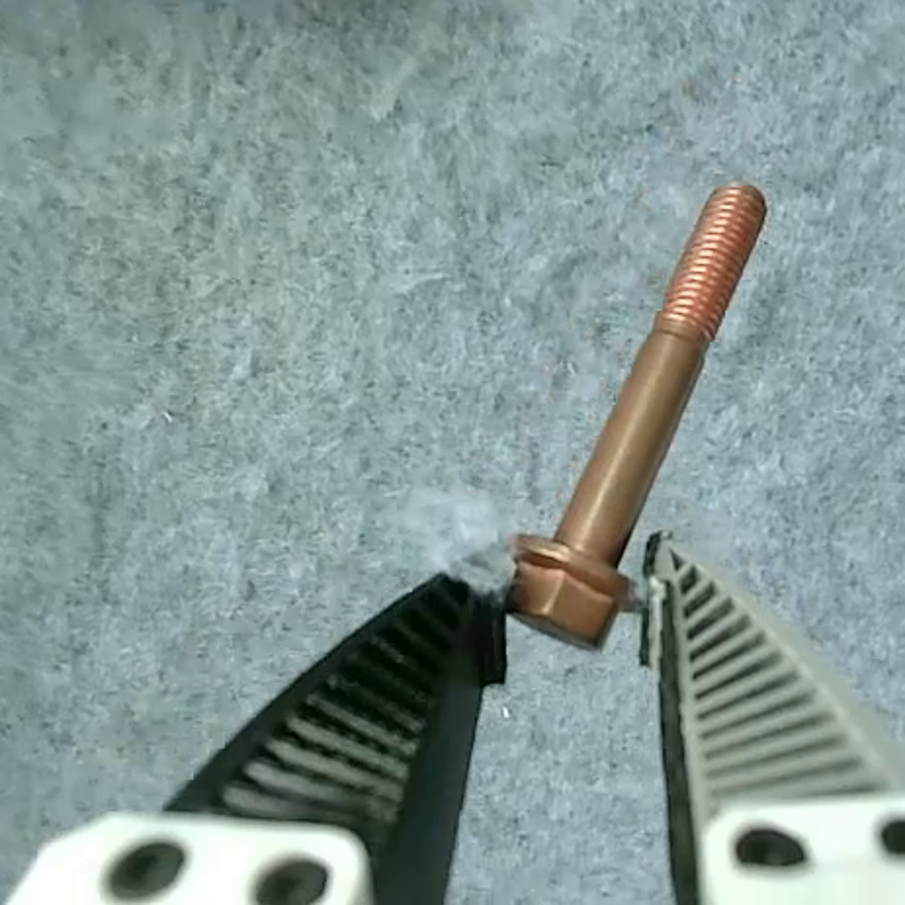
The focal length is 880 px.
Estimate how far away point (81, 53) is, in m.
0.195
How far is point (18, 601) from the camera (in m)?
0.254
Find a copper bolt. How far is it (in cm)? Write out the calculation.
Location: (571, 591)
Edges: (547, 631), (696, 223)
Apparent span = √((696 − 547)² + (631 − 223)²) = 434 px
True span ≈ 6.3 cm
Depth = focal length × true span / apparent span = 880 × 6.3 / 434 = 12.8 cm
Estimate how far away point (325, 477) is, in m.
0.228
